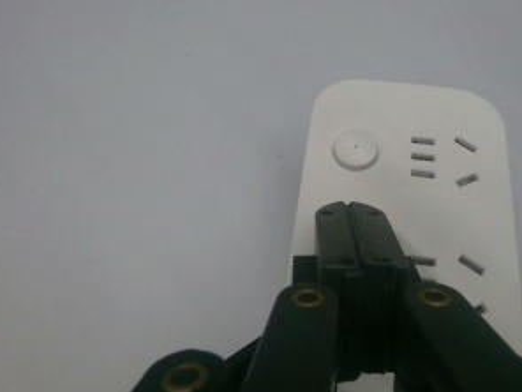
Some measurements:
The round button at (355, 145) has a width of 0.014m.
